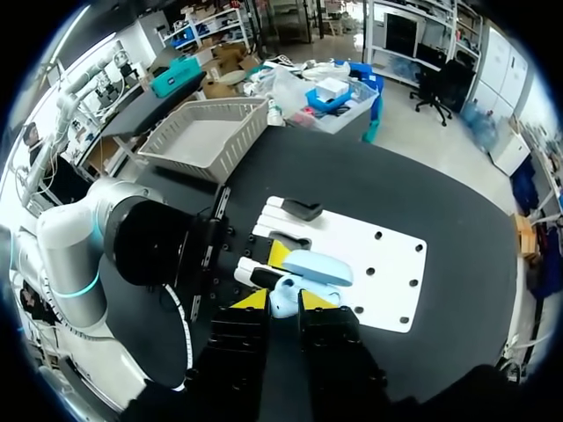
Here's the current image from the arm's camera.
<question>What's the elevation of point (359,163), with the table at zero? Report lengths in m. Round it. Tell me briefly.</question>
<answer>Its height is 0.00 meters.</answer>
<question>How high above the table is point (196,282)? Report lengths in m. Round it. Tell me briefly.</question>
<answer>Its height is 0.15 meters.</answer>
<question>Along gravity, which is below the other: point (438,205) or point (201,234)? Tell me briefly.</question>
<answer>It's point (438,205).</answer>
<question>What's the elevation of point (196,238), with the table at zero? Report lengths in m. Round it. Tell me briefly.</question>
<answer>Its height is 0.16 meters.</answer>
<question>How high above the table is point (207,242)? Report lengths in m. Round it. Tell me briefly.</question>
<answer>Its height is 0.16 meters.</answer>
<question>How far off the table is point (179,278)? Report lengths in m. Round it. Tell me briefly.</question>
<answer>It's 0.15 meters up.</answer>
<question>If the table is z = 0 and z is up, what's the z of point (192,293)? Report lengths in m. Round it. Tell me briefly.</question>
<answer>It's 0.14 meters up.</answer>
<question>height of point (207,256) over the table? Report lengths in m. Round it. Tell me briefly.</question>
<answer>Its height is 0.15 meters.</answer>
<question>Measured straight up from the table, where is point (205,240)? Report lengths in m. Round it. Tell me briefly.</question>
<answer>Its height is 0.16 meters.</answer>
